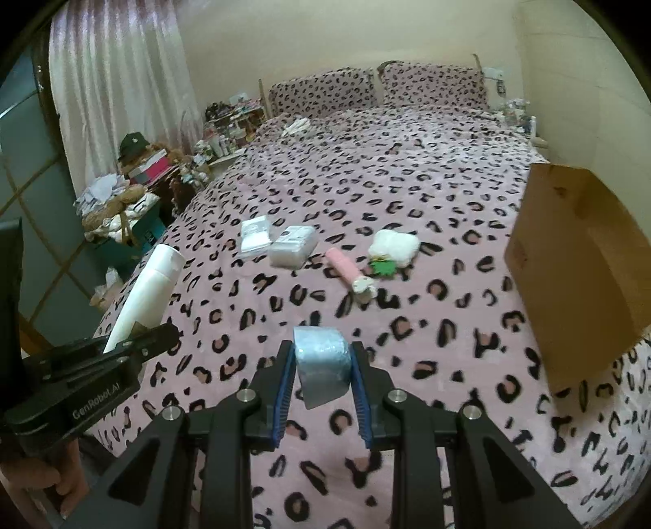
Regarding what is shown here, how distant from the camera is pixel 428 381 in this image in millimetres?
247

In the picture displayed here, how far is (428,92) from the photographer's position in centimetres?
113.9

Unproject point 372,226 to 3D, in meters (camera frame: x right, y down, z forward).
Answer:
(0.095, -0.097, 0.445)

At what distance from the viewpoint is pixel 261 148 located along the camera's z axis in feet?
3.676

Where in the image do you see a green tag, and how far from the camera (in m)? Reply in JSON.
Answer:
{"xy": [384, 268], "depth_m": 0.346}

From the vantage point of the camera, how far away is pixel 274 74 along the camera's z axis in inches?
53.92

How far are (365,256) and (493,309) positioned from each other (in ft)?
0.692

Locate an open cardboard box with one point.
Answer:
(578, 265)

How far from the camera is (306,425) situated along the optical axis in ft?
0.822

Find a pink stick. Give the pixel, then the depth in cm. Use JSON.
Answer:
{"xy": [346, 271], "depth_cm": 35.2}

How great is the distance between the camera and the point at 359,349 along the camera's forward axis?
0.103 metres

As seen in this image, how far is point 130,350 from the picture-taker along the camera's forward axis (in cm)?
11.1

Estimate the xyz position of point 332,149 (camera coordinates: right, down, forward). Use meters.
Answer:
(0.045, -0.478, 0.830)

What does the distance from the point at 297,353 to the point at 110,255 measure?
1.354m

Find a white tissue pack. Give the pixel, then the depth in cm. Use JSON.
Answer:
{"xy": [293, 246], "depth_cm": 40.7}

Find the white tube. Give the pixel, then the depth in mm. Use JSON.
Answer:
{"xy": [145, 291], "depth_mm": 140}

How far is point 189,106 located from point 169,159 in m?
0.642

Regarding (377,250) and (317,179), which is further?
(317,179)

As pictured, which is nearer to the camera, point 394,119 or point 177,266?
point 177,266

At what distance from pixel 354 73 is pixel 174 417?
181.7 cm

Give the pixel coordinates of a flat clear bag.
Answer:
[254, 238]

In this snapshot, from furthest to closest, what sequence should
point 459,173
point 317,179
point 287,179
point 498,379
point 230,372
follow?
point 287,179, point 317,179, point 459,173, point 230,372, point 498,379

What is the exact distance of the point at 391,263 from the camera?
0.343 m
